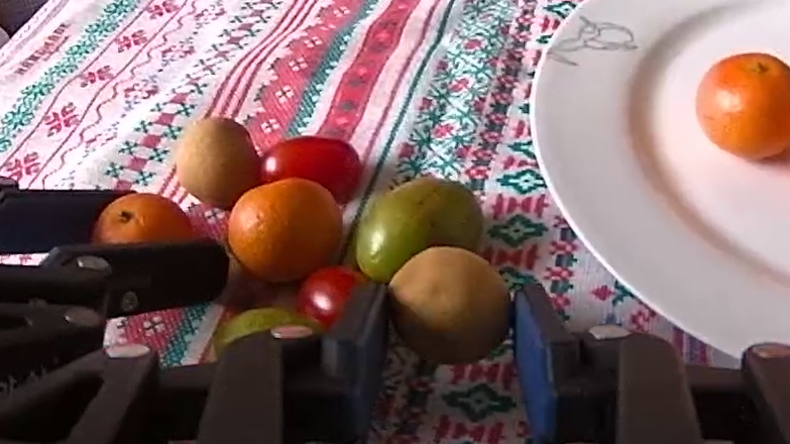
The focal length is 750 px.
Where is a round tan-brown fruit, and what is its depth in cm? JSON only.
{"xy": [450, 305], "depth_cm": 13.6}
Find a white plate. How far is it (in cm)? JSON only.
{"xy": [660, 252], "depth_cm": 18.1}
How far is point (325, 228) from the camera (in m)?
0.197
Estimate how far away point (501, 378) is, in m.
0.172
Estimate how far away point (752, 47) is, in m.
0.250
